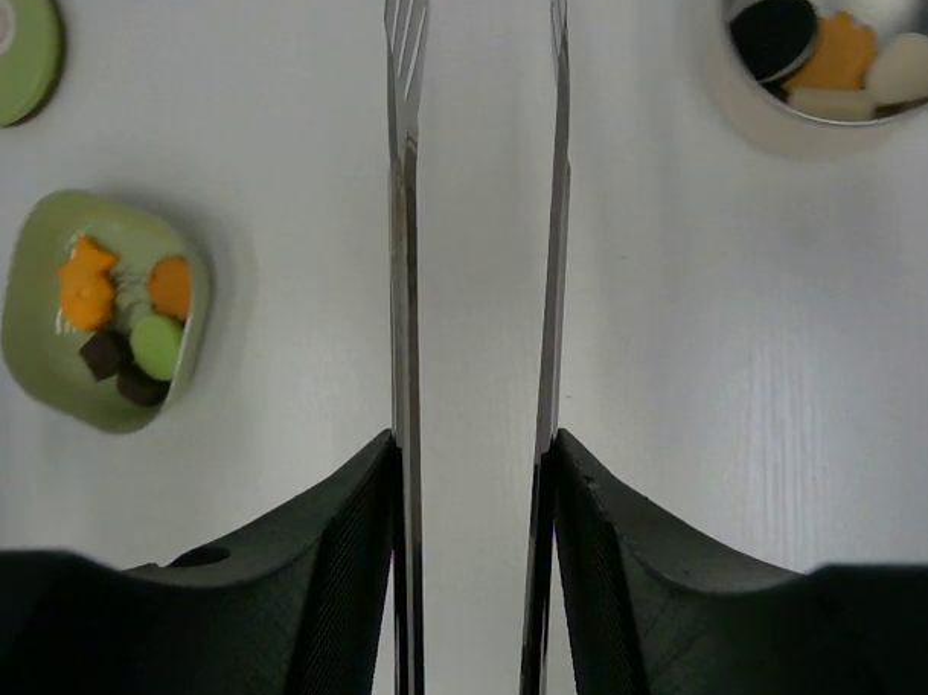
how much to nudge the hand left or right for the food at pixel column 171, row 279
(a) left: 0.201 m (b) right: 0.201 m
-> a
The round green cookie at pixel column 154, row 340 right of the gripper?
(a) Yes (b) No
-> b
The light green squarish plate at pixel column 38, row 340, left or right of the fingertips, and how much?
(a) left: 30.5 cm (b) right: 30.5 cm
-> a
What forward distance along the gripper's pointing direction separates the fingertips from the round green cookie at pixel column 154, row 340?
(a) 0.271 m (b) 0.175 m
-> b
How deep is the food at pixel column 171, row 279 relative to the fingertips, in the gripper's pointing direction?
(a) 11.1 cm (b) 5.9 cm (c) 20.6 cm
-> c
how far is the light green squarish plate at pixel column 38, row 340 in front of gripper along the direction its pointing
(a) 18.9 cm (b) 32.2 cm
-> a
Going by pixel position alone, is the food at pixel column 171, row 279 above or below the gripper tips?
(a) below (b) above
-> b
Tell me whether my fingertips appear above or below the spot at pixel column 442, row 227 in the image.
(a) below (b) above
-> a
